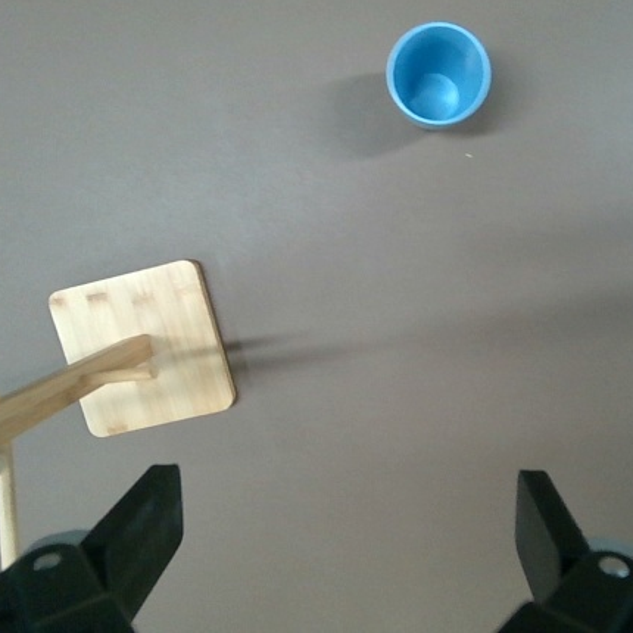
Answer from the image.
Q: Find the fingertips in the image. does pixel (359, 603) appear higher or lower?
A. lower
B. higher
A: A. lower
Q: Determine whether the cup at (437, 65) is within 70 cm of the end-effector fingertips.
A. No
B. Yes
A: B. Yes
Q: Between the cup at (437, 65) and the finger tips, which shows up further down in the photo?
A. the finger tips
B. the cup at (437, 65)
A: A. the finger tips
